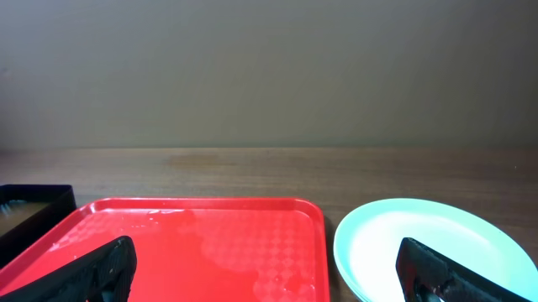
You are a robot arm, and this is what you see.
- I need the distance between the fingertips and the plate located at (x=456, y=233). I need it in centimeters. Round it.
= 35
